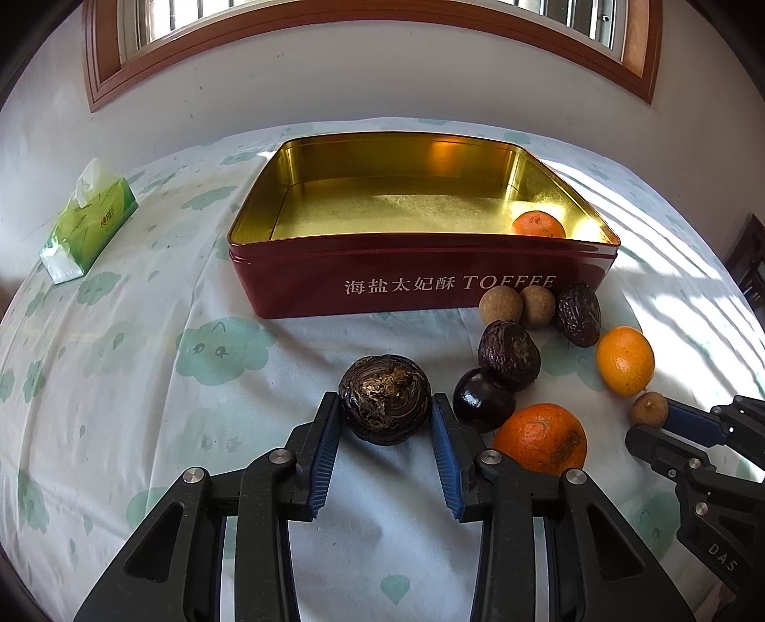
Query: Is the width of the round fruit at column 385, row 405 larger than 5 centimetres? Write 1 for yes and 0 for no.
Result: 0
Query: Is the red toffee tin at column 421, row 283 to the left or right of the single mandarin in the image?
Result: left
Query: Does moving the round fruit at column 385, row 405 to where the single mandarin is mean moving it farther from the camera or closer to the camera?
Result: farther
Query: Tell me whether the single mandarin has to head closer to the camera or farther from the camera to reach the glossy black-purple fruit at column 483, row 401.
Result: closer
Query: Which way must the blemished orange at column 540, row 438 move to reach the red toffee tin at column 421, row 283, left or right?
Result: left
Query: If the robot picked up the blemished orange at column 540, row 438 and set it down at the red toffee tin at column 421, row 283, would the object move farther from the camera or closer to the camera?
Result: farther
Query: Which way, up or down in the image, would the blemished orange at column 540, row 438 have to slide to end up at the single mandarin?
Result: up
